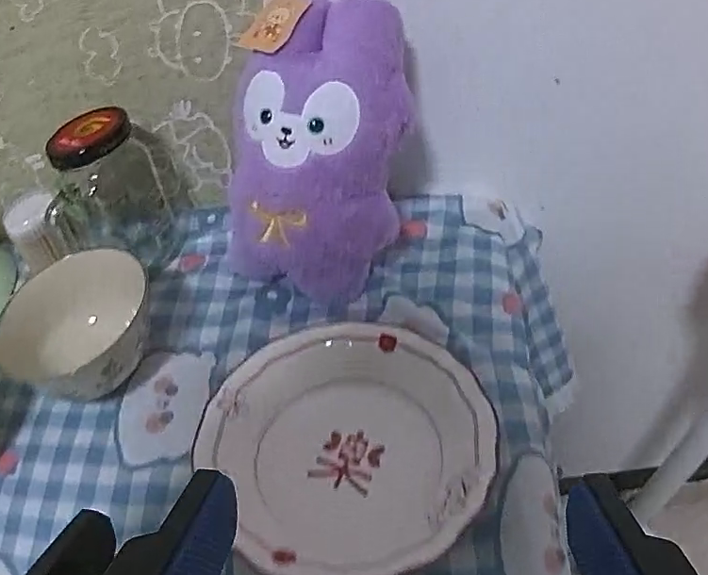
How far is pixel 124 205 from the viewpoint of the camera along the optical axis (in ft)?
1.418

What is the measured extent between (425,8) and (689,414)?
73.3 centimetres

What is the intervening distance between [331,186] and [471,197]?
0.174 meters

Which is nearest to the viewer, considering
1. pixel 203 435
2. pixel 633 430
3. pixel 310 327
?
pixel 203 435

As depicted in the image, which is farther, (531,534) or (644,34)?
(644,34)

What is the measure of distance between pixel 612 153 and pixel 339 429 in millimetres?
348

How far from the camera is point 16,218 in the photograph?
1.534 feet

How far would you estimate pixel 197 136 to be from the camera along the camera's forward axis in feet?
1.604

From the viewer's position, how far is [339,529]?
30.9cm

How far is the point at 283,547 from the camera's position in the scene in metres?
0.288

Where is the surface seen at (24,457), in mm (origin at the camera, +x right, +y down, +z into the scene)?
(-250, 121, 371)

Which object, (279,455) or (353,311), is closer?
(279,455)

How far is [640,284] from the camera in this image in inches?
23.55

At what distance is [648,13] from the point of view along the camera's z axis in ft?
1.268

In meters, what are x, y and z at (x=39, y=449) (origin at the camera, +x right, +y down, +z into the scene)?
(-0.237, 0.115, 0.376)

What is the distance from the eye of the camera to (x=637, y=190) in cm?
51.1

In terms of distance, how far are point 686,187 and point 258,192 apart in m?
0.407

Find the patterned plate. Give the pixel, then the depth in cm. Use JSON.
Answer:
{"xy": [349, 454], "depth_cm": 34.4}
